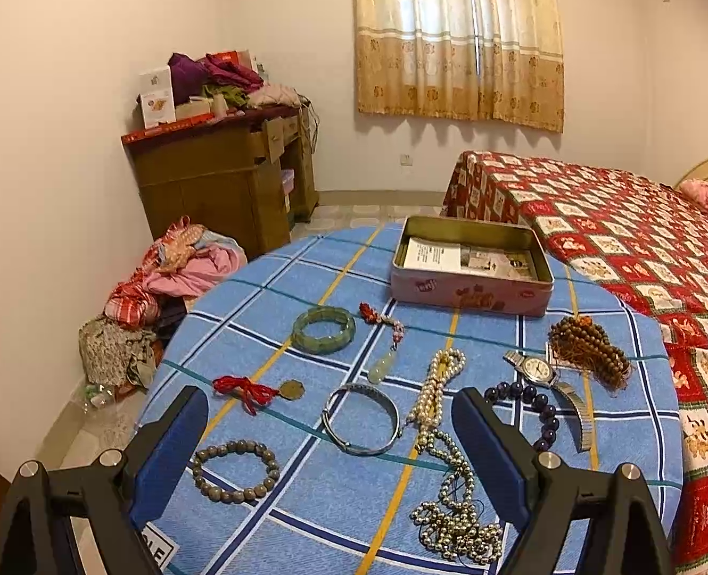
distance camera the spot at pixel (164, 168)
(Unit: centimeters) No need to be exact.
The depth of the spot at pixel (164, 168) is 113 centimeters.
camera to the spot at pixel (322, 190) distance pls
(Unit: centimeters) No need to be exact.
In this image, the depth of the spot at pixel (322, 190) is roughly 238 centimeters.
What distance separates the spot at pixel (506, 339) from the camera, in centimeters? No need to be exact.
The range from the camera to the spot at pixel (506, 339) is 33 centimeters.
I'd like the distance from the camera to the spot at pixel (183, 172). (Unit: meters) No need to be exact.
The estimated depth of the spot at pixel (183, 172) from the camera is 1.14 meters.
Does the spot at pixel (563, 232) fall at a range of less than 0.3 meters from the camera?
Nope
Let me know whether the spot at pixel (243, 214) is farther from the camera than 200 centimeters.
Nope
